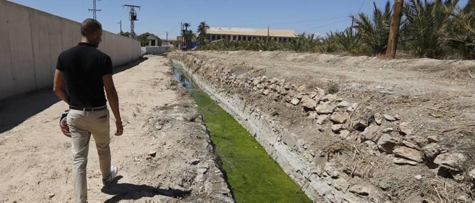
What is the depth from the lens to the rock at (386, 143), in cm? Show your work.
Edges: (390, 135), (382, 151)
True size across the line of sight ≈ 26.7 cm
Size in pixels = √((390 - 382)² + (151 - 135)²) = 18 px
Focal length ≈ 290 px
Depth = focal length × true size / size in pixels = 290 × 26.7 / 18 = 430.2 cm
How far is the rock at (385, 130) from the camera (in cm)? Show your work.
Edges: (379, 131), (393, 128)
True size across the line of sight ≈ 21.4 cm
Size in pixels = √((393 - 379)² + (131 - 128)²) = 14 px
Depth = focal length × true size / size in pixels = 290 × 21.4 / 14 = 443.3 cm
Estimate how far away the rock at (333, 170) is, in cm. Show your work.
Edges: (332, 161), (332, 177)
True size across the line of sight ≈ 27.3 cm
Size in pixels = 177 - 161 = 16 px
Depth = focal length × true size / size in pixels = 290 × 27.3 / 16 = 494.8 cm
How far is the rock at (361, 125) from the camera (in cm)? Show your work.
Edges: (354, 124), (368, 124)
True size across the line of sight ≈ 24.1 cm
Size in pixels = 368 - 354 = 14 px
Depth = focal length × true size / size in pixels = 290 × 24.1 / 14 = 499.2 cm
